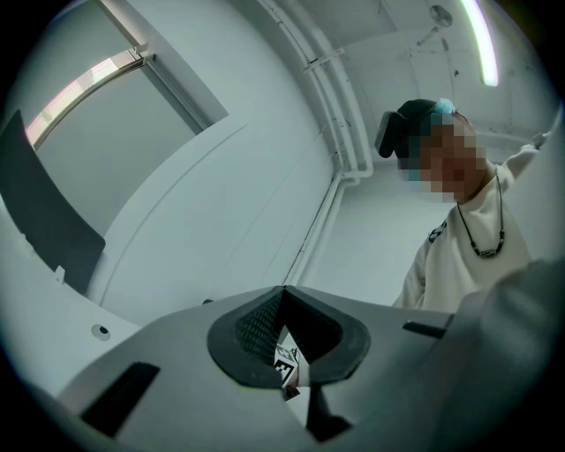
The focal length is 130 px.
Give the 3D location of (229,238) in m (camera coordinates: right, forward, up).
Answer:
(-0.282, 0.677, -0.086)

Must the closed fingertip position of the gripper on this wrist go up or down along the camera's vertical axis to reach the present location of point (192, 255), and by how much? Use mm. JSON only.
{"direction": "down", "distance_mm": 98}

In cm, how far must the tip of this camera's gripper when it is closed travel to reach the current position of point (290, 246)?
96.3

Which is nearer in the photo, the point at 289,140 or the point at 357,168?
the point at 289,140

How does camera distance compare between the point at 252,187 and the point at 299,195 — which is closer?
the point at 252,187

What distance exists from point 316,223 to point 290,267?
0.49 meters

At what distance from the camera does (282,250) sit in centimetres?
99.8

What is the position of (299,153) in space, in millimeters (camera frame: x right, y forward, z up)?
(144, 1077, 604)

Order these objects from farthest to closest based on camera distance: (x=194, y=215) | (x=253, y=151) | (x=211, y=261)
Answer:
(x=253, y=151) → (x=211, y=261) → (x=194, y=215)

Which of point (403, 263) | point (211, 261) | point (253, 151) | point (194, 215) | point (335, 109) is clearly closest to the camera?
point (194, 215)

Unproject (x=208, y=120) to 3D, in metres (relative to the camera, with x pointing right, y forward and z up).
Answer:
(-0.423, 0.591, 0.583)

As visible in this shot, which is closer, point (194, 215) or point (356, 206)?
point (194, 215)

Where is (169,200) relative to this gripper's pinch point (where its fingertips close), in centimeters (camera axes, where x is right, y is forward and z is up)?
(-47.3, 33.9, 14.3)

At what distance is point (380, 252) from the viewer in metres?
1.06

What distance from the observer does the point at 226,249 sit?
0.66 metres

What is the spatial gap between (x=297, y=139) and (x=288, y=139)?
0.15 meters

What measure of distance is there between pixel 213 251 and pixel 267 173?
0.57 meters

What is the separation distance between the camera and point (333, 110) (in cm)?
109.4

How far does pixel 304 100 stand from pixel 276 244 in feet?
4.80

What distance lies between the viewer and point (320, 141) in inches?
53.21

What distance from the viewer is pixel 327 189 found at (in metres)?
1.50

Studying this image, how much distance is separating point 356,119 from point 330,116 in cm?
27.5

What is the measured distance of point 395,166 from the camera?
63.65 inches

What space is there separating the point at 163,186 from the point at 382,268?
154.7 centimetres

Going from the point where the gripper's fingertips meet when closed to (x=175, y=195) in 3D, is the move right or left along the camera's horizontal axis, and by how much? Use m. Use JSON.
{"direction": "left", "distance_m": 0.458}

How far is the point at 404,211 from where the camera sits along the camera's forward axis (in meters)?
1.17

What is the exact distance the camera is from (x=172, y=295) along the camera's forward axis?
18.07 inches
